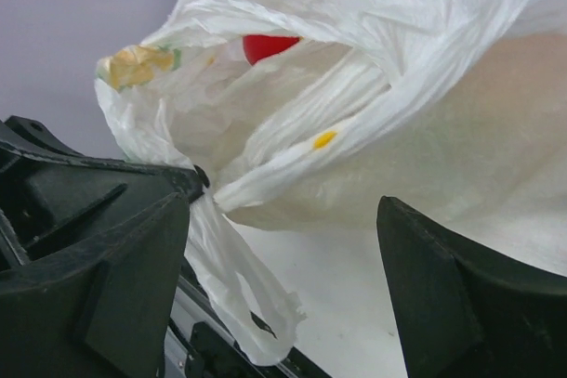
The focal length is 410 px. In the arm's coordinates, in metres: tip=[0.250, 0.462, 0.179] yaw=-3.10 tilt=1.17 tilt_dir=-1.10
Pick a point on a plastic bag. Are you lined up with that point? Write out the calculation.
Plastic bag: at (477, 83)
Going straight down, the gripper lands at: (461, 202)
Gap right in the picture: about 0.015 m
Gap up in the picture: about 0.079 m
Picture right, in the arm's axes = (cos(yaw), sin(yaw)) = (cos(-3.10), sin(-3.10)) = (-0.999, -0.042)
Picture up, in the arm's axes = (-sin(yaw), cos(yaw)) = (0.042, -0.999)
Move = gap right * picture right + gap up * picture up = 0.015 * (-0.999, -0.042) + 0.079 * (0.042, -0.999) = (-0.012, -0.080) m
New position = tip + move = (0.250, 0.462) + (-0.012, -0.080) = (0.238, 0.382) m
Length of the move = sqrt((-0.012)^2 + (-0.080)^2) = 0.081 m
Lined up (within 0.02 m)? 0.081 >= 0.02, so no
